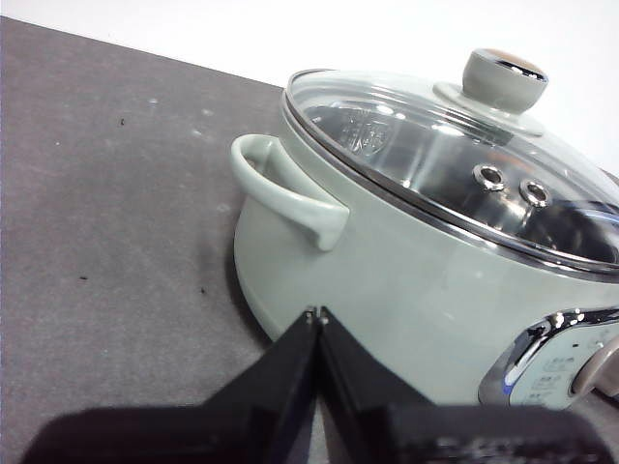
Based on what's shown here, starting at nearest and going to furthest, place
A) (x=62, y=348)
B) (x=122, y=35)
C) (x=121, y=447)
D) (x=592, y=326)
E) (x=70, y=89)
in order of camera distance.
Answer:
(x=121, y=447) < (x=592, y=326) < (x=62, y=348) < (x=70, y=89) < (x=122, y=35)

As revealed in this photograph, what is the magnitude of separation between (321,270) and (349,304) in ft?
0.071

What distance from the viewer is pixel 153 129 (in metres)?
0.470

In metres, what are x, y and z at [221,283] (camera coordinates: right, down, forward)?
(-0.067, 0.036, 0.311)

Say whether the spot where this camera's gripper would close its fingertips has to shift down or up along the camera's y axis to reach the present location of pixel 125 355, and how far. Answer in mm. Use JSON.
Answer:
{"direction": "down", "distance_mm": 40}

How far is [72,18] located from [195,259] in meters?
0.532

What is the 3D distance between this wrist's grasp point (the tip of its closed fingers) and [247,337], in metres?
0.158

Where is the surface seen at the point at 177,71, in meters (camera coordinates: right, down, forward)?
(-0.205, -0.238, 0.648)

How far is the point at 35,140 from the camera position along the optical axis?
382 mm

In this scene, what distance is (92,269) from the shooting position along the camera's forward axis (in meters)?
0.284

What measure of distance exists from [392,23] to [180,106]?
1.359ft

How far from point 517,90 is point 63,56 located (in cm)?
55.0

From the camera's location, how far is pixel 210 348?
264 mm

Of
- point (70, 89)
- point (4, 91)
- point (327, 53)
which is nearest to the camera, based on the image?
point (4, 91)

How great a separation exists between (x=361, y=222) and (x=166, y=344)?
0.140 meters

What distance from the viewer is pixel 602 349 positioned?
0.214 metres

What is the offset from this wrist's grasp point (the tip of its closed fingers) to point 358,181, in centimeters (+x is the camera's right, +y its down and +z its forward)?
(1.9, -5.0, 6.3)

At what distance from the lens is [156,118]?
1.621 ft

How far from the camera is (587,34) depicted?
841mm

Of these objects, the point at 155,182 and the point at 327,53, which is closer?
the point at 155,182

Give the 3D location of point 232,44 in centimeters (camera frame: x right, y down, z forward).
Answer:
(-13.7, -30.5, 71.7)

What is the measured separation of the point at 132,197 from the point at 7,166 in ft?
0.306

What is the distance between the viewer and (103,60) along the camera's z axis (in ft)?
1.925

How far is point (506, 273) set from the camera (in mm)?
183

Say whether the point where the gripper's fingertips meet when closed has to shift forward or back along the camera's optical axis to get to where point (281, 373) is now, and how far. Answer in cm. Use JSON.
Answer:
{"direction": "back", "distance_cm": 4.3}

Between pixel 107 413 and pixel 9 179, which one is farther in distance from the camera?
pixel 9 179

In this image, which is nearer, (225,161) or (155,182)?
(155,182)
